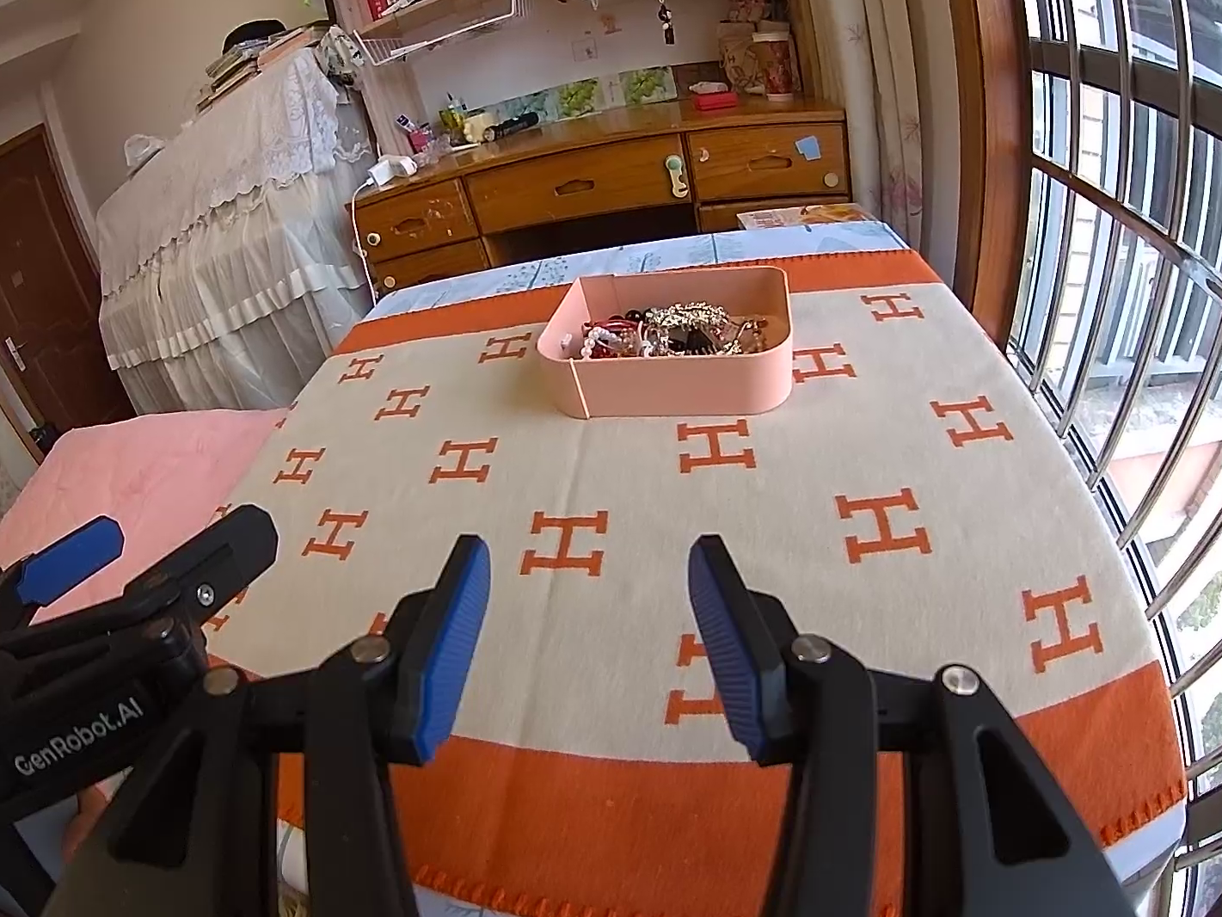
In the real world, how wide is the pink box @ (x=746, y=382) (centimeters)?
19.1

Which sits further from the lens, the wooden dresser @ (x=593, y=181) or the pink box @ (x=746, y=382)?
wooden dresser

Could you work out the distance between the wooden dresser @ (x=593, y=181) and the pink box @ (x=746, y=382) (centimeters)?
86.4

